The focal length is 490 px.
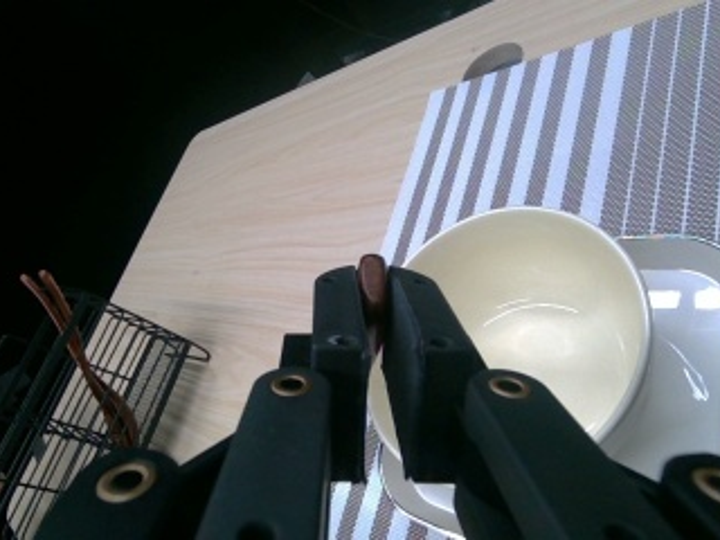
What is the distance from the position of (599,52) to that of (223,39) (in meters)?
1.23

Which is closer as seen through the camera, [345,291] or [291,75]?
[345,291]

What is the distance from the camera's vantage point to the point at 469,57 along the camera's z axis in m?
0.41

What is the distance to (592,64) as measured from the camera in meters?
0.33

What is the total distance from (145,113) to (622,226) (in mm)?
1228

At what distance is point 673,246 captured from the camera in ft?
0.76

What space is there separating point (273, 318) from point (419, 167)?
0.17m

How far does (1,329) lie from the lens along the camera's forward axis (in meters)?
1.05

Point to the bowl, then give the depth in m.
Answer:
(532, 322), 0.255 m

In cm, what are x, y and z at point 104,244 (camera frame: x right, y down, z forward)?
(-64.4, -6.5, 118.3)

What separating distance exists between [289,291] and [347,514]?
0.632ft

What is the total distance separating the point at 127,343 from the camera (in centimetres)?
58.7

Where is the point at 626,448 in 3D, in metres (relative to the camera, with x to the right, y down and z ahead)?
(0.112, 0.076, 0.215)

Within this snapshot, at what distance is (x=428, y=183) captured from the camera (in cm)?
37.3

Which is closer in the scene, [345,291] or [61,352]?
[345,291]

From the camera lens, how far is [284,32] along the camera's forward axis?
1.44 meters

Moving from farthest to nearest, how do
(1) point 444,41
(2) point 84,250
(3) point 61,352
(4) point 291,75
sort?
(4) point 291,75 → (2) point 84,250 → (1) point 444,41 → (3) point 61,352

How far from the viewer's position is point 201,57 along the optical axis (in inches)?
50.65
